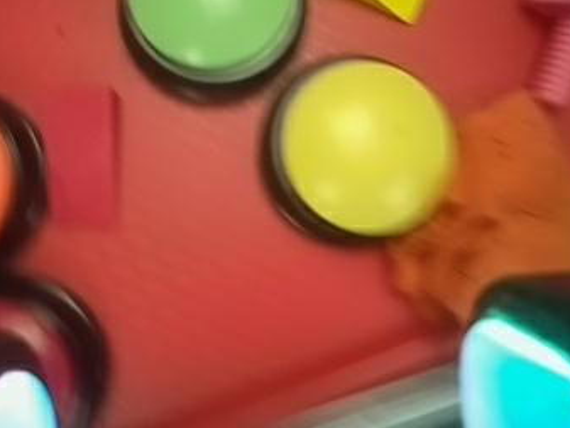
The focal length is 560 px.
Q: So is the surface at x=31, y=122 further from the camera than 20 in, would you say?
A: nope
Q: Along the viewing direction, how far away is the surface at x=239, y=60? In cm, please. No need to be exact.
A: Close to 23 cm.
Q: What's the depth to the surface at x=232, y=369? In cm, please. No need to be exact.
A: 26 cm, roughly.
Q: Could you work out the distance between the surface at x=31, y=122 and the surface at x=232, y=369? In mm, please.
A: The distance is about 145 mm.
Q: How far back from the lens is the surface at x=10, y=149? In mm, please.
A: Approximately 226 mm.
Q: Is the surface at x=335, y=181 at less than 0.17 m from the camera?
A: nope
